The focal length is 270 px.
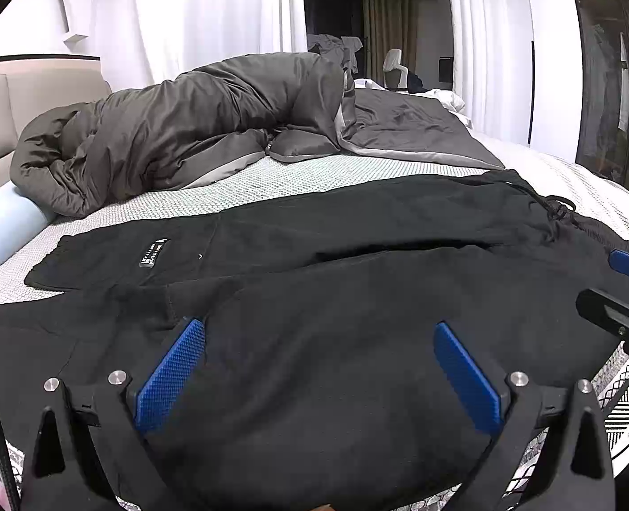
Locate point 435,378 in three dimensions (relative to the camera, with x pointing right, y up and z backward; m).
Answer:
(0.091, -0.094, -0.180)

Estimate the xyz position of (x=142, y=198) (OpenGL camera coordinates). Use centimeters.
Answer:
(-47.2, 15.3, -64.2)

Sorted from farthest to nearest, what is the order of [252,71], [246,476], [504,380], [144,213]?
[252,71] > [144,213] > [246,476] > [504,380]

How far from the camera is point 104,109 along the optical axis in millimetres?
575

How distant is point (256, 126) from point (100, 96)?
1.451 metres

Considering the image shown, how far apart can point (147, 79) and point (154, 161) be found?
154.4cm

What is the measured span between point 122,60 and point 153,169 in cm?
176.0

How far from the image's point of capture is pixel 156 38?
1282 mm

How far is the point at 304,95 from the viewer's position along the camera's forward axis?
83.1 centimetres

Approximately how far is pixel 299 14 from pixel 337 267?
1.949 m

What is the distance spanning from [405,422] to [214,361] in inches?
5.89

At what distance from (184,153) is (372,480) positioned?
0.807 metres

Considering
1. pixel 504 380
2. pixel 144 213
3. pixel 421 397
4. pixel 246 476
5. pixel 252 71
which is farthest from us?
pixel 252 71

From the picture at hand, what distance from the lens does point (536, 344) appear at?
18.7 cm

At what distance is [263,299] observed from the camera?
0.250m

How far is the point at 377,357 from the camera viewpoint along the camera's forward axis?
7.93 inches

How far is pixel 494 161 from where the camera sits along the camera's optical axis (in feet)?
2.559

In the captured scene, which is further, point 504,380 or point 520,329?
point 520,329

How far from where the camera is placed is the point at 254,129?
858 mm

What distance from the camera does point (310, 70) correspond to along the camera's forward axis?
0.822 metres

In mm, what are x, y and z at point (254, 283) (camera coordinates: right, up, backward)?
(-59, -28, -266)

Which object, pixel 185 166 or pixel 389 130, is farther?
pixel 389 130

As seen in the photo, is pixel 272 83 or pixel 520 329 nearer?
pixel 520 329
